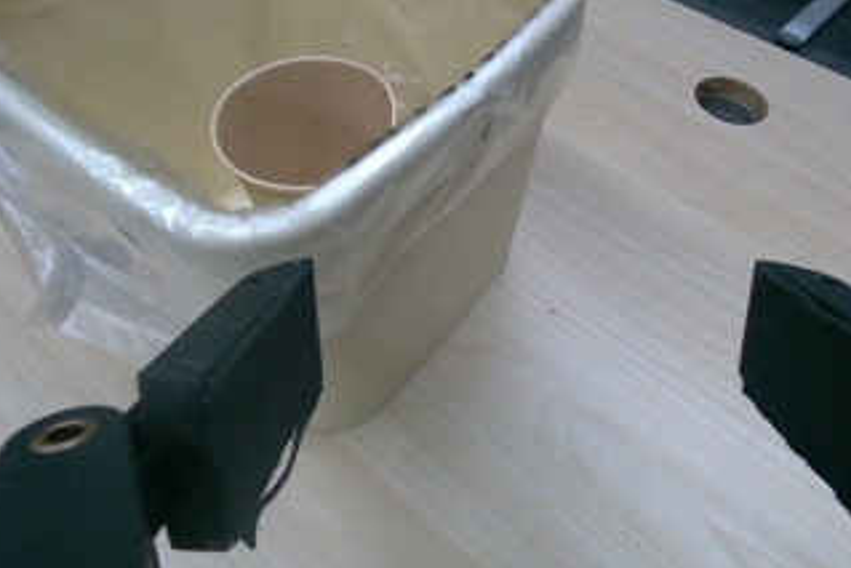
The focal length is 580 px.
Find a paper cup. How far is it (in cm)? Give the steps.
Location: (302, 121)
Edges: (230, 169), (367, 67)
Size in pixels = sqrt((367 - 230)^2 + (169 - 67)^2) = 171 px
Actual size ≈ 7.2 cm
Depth = focal length * actual size / size in pixels = 580 * 7.2 / 171 = 24.4 cm
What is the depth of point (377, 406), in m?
0.243
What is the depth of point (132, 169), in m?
0.132
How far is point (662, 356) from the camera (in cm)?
27.4
